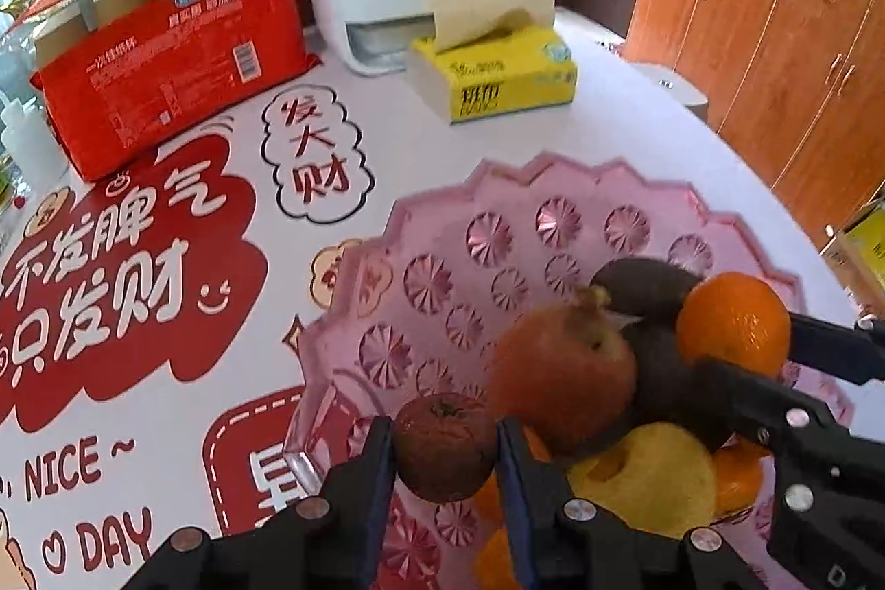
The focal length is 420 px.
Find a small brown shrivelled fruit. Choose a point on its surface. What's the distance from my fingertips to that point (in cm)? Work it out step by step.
Where the fingertips would meet: pixel (437, 434), depth ≈ 13.1 cm
Small brown shrivelled fruit: pixel (446, 448), depth ≈ 10.1 cm
Forward = object depth − fingertip depth = 10.1 − 13.1 = -3.0 cm
Right of the fingertips ≈ 0.2 cm
Down from the fingertips ≈ -0.4 cm
Straight-line distance = √(forward² + right² + down²) = √((-3.0)² + 0.2² + (-0.4)²) = 3.0 cm
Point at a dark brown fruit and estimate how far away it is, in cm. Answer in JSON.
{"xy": [647, 277], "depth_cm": 19.5}
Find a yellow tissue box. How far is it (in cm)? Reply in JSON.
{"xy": [497, 71], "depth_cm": 30.5}
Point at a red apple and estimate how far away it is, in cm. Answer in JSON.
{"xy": [561, 379], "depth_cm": 16.7}
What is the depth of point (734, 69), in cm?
115.4
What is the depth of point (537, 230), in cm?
22.5
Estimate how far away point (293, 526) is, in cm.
7.0
